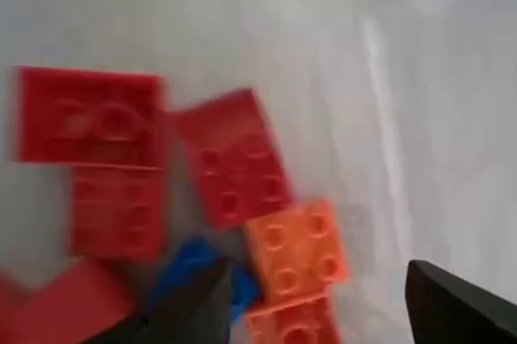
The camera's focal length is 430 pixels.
1. After img = np.flipud(img), which side of the orange block near (292, 236) is the blue block near (196, 255) on, right or left?
left
2. Which would a vertical shutter slit moving right-to-left across the frame expose last, the blue block near (196, 255) or the orange block near (292, 236)?
the blue block
